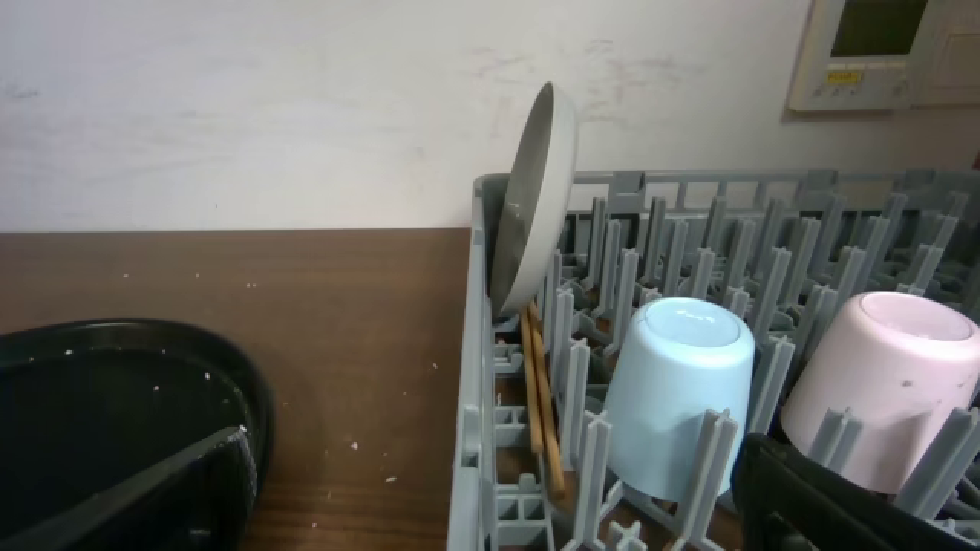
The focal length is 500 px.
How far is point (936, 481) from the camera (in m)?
0.220
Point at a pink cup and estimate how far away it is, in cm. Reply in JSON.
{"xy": [893, 368], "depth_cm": 22.8}
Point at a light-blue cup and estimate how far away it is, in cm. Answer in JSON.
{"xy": [682, 375], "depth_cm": 22.3}
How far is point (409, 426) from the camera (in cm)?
33.5
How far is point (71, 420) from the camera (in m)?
0.342
